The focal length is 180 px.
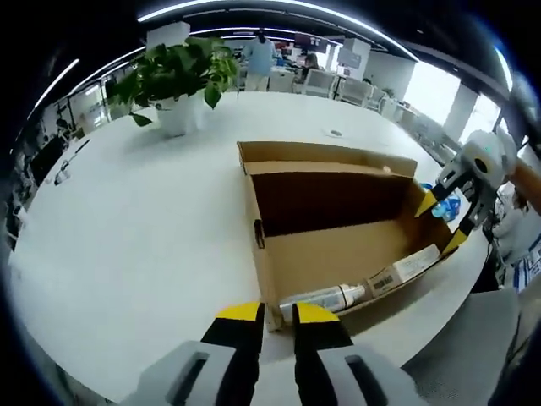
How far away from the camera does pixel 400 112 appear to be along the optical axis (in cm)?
299.3

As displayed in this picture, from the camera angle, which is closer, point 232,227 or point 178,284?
point 178,284

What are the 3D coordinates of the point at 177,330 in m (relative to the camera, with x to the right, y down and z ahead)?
(-0.118, 0.127, 0.153)

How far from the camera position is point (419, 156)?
595 millimetres

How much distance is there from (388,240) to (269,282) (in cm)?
24.8

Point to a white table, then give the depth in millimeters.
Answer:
(127, 237), 211 millimeters

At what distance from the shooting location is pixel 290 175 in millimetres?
201

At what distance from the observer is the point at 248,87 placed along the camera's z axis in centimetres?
210.8

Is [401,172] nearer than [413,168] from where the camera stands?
No

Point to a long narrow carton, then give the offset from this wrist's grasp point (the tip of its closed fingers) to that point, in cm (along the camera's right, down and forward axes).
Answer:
[404, 271], offset (14.9, 0.8, 3.9)

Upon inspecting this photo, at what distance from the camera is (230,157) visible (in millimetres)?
357

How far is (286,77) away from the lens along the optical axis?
2.208m

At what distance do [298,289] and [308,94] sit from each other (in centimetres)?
274.1

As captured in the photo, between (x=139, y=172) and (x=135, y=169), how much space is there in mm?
22

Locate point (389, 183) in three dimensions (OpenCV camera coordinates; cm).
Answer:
(18.3, -6.2, 24.9)

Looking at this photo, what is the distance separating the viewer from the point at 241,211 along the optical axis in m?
0.270

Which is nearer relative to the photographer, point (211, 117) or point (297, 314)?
point (297, 314)

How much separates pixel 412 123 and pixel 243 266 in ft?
15.873

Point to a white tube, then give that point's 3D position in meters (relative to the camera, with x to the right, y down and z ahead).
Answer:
(325, 298), at (0.050, 0.082, 0.172)

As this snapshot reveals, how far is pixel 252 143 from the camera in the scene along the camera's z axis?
307 mm
